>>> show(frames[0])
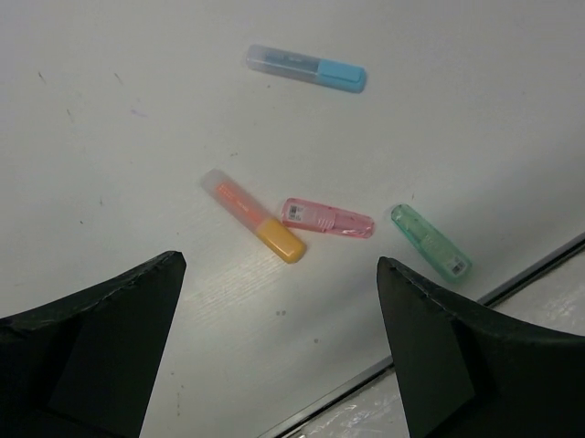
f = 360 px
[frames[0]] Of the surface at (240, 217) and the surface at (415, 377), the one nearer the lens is the surface at (415, 377).
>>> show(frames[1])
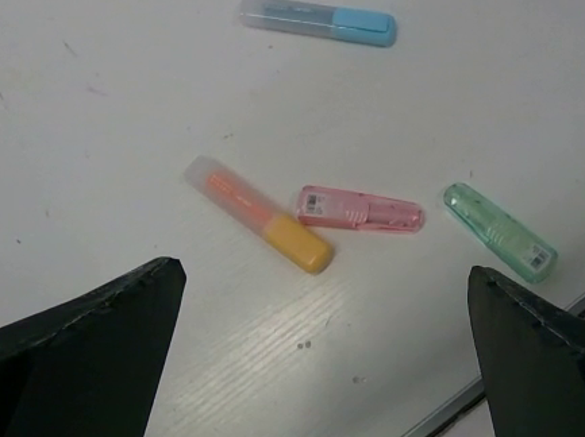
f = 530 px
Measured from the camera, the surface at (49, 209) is 0.40 metres away.
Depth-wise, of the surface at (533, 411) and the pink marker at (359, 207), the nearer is the surface at (533, 411).
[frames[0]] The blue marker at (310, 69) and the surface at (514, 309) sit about 0.29 metres from each other.
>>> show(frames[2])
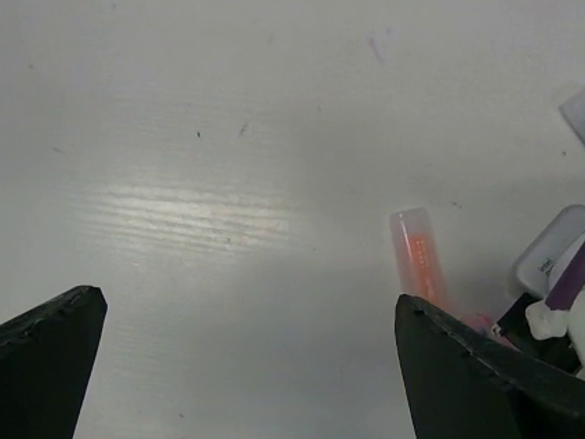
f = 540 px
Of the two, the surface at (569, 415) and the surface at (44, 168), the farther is the surface at (44, 168).
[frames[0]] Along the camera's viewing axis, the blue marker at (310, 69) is 0.34 metres out.
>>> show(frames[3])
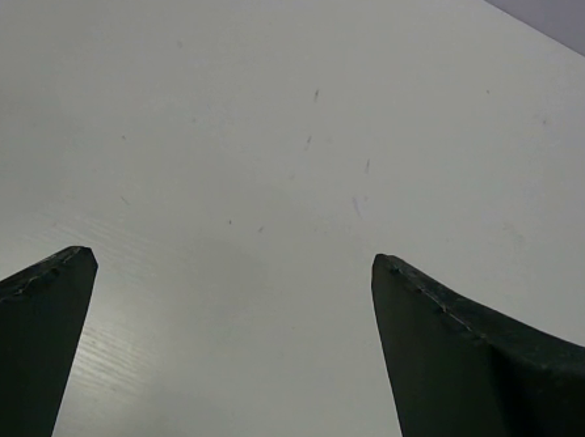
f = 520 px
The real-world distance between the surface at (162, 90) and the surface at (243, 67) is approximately 0.09 metres.
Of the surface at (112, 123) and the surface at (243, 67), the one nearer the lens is the surface at (112, 123).
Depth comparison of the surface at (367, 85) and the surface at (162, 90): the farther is the surface at (367, 85).
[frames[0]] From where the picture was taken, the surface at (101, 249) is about 0.35 metres away.
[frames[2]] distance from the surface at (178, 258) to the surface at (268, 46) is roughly 0.15 metres
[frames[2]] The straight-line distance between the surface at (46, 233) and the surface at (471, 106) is 0.28 metres.
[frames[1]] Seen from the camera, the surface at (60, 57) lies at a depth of 0.43 metres.
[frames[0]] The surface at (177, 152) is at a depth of 0.36 metres.
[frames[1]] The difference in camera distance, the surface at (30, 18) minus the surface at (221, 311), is 0.08 metres.
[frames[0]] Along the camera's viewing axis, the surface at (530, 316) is 0.31 metres out.
